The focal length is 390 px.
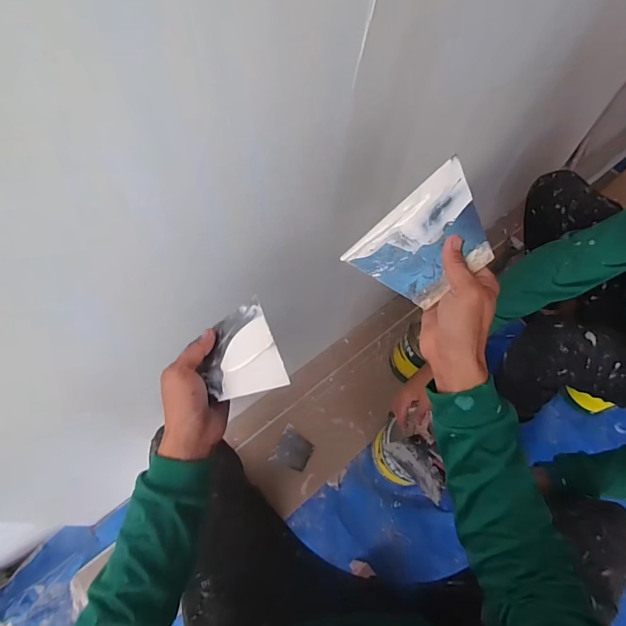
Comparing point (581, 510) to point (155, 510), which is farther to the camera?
point (581, 510)

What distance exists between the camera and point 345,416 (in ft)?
3.77

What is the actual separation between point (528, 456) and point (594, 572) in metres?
0.57

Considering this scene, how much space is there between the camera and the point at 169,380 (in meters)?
0.41

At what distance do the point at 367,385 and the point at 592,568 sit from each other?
70.8 centimetres

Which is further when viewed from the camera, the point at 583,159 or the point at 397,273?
the point at 583,159

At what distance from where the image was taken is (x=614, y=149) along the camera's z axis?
1832 millimetres

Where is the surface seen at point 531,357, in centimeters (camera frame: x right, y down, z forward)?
(43.3, 8.8, 78.1)

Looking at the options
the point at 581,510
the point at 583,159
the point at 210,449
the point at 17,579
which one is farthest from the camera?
the point at 583,159

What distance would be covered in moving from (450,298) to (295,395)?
0.86 m

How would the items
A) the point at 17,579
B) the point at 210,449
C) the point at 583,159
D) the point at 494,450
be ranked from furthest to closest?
the point at 583,159
the point at 17,579
the point at 210,449
the point at 494,450

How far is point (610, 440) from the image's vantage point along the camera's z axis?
1.16 m

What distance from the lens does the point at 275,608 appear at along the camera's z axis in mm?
546

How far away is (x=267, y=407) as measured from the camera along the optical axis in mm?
1134

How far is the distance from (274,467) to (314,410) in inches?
7.45

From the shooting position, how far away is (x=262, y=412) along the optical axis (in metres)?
1.12

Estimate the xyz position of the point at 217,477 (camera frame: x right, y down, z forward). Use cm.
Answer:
(-14.6, 25.0, 59.8)

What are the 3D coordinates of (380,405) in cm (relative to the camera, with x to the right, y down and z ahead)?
(20.4, 27.7, 118.3)

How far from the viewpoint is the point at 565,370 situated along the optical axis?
77.6 cm

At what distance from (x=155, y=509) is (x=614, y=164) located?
7.597 feet

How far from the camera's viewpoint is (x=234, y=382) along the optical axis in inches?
17.13

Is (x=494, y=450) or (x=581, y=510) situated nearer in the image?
(x=494, y=450)

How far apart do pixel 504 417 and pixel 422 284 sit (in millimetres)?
144
